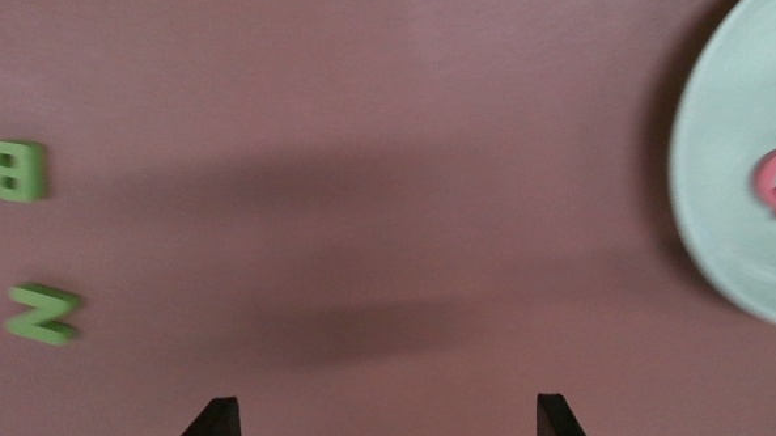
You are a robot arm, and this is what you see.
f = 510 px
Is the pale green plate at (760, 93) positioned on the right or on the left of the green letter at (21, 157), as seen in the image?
right
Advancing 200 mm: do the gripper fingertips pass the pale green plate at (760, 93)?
Yes.
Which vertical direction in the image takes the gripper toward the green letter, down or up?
up
